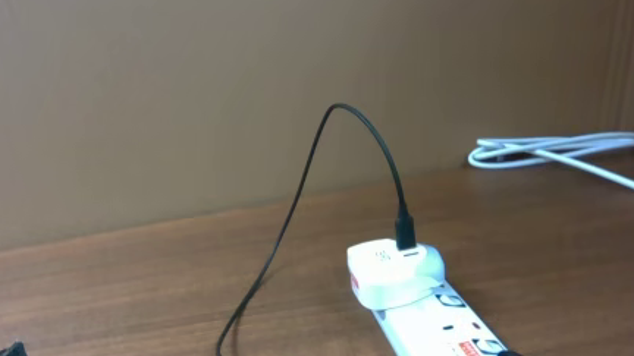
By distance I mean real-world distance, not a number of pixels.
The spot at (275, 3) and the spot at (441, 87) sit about 23 cm from each other.
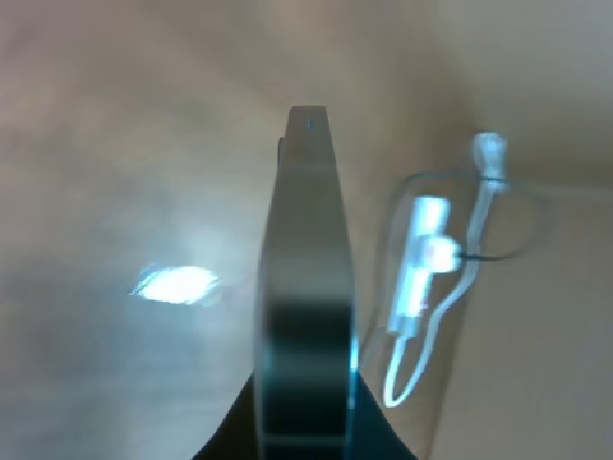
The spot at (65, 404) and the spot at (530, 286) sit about 89 cm from each other.
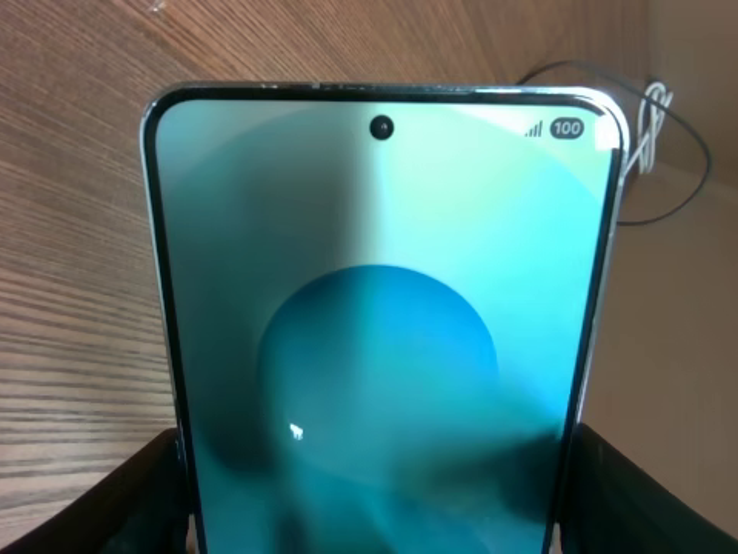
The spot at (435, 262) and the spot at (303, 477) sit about 5 cm from each other.
